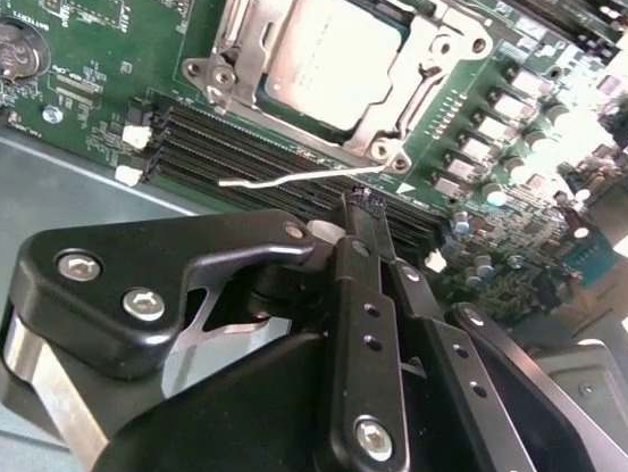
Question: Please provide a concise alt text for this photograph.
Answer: A black robotic gripper is positioned over a green computer motherboard with a mounted processor.

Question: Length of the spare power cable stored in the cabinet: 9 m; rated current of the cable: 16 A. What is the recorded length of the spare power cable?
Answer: 9 m

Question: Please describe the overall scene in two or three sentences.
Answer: A black mechanical gripper with visible screws extends from the bottom of the view toward a green circuit board. The board carries a processor held in a metal frame, a bank of dark memory slots with white end clips, and numerous small electronic components. A grey surface is visible to the left of the board, and bright light falls on the right side.

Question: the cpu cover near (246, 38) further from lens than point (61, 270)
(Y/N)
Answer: Y

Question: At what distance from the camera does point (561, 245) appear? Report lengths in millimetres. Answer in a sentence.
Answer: I'd say 220 millimeters.

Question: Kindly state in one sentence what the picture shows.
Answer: The picture shows a close view of a black gripper reaching toward the memory slots and processor socket of a green motherboard.

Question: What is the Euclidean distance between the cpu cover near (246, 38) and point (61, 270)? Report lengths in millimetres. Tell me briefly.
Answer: approx 123 millimeters

